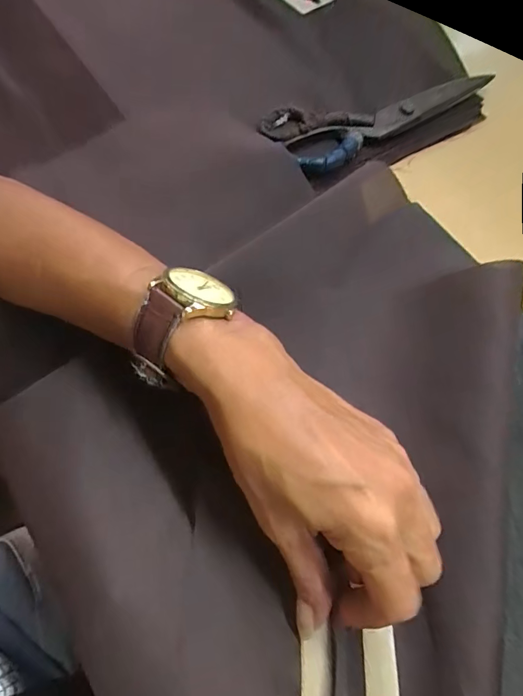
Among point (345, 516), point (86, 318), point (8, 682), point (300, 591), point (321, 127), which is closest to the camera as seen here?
point (345, 516)

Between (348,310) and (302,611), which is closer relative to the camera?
(302,611)

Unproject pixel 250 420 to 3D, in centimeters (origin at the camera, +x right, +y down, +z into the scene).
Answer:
(-0.4, 2.8, 14.9)

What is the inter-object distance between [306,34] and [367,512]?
41.1 cm

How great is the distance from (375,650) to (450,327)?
6.39 inches

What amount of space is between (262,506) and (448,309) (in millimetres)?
150

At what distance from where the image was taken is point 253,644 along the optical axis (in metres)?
0.17

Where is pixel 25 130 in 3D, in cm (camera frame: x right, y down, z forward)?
(-19.7, -18.1, 32.0)

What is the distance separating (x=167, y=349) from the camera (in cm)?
16.6

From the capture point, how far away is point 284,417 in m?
0.15

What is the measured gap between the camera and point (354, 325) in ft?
0.76

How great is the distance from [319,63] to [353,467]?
0.42 meters

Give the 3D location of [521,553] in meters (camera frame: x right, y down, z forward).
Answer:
(0.127, 0.101, 0.188)

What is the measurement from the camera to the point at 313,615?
16.6 centimetres

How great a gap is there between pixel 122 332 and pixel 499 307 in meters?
0.20

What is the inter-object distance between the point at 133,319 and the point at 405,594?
154 mm

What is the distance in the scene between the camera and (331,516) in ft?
0.45

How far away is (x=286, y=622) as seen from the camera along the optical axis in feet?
0.57

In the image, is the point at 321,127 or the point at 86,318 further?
the point at 321,127

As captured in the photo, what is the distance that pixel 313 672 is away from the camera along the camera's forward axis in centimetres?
16.4

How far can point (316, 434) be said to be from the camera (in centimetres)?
14.8

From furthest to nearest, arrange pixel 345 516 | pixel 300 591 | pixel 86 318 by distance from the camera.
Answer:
pixel 86 318 → pixel 300 591 → pixel 345 516

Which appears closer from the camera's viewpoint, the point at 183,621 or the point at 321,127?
the point at 183,621
